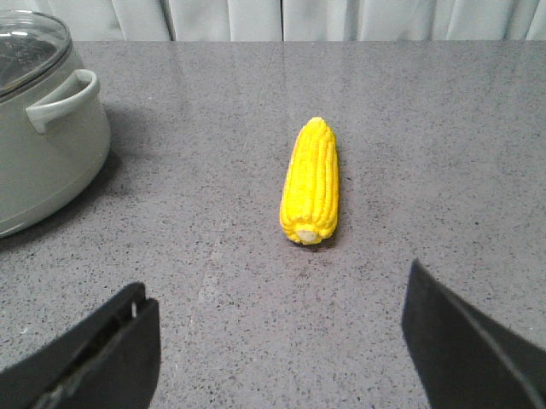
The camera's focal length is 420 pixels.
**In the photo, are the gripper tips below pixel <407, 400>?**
no

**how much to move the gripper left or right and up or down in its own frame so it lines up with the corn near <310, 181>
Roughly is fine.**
right by 0.03 m, down by 0.05 m

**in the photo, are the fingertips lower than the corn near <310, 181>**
yes

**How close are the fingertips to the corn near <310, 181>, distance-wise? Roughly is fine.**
roughly 0.26 m

